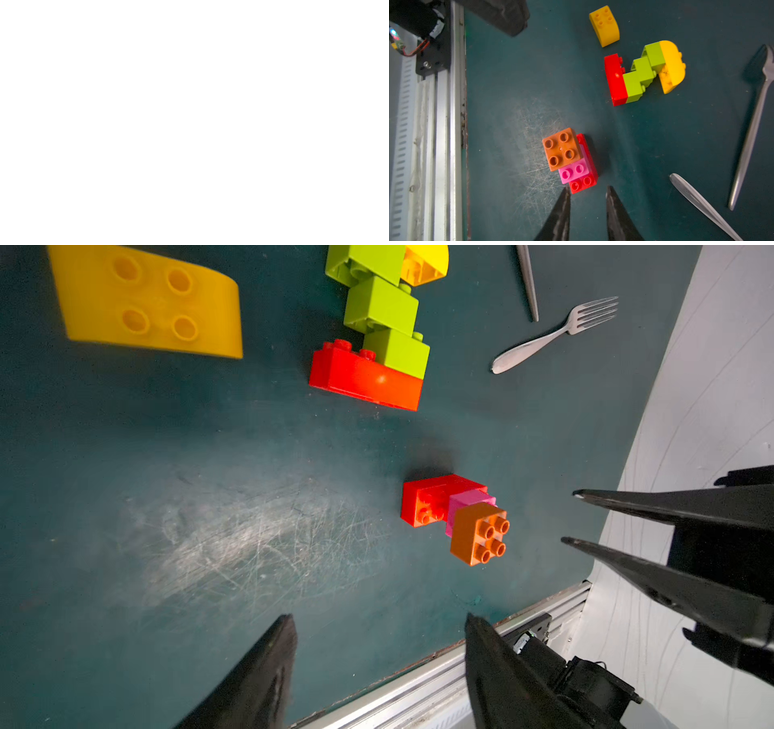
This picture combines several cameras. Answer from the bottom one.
Tell me the sideways offset of the loose yellow brick near [147, 304] relative to the end effector. Answer in a sentence. -> The left/right displacement of the loose yellow brick near [147, 304] relative to the tool tip is 9.2cm to the left.
How far above or below the gripper's pointing line does the loose yellow brick near [147, 304] sit in the in-hand camera? Answer in a sentence. -> The TCP, moving up or down in the tool frame to center on the loose yellow brick near [147, 304], needs to go 9.7cm up.
What's the approach distance from the fingertips to the loose yellow brick near [147, 304]? Answer in a sentence. -> In the pointing direction, the distance still to close between the jaws and the loose yellow brick near [147, 304] is 6.1cm.
